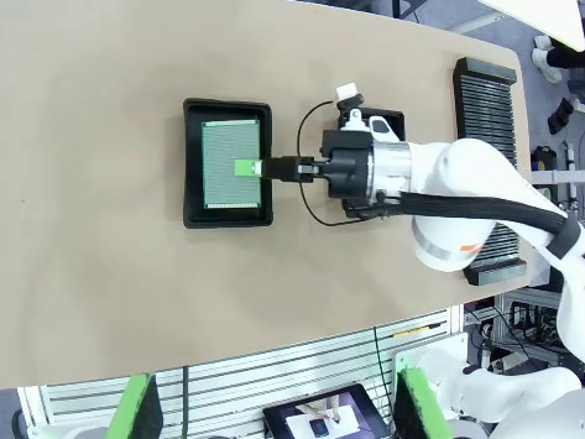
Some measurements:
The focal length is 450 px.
Which object lies further away from the lens, the surface at <531, 273> or the surface at <393, 64>? Reply in plain English.
=> Of the surface at <531, 273> and the surface at <393, 64>, the more distant from the viewpoint is the surface at <531, 273>.
Which object lies further away from the lens, the surface at <5, 214> or the surface at <555, 188>? Reply in plain English.
=> Of the surface at <5, 214> and the surface at <555, 188>, the more distant from the viewpoint is the surface at <555, 188>.
Which object lies further away from the lens, the surface at <413, 149> or the surface at <161, 349>? Reply in plain English.
=> Of the surface at <413, 149> and the surface at <161, 349>, the more distant from the viewpoint is the surface at <161, 349>.
The surface at <5, 214> is how far from the surface at <161, 349>, in centimetres? Reply in plain English.
=> The distance of the surface at <161, 349> from the surface at <5, 214> is about 31.0 cm.
Along the viewing direction, how far away is the surface at <581, 132>, in centimetres? Reply in plain English.
=> Measured from the camera, the surface at <581, 132> is 282.4 cm away.
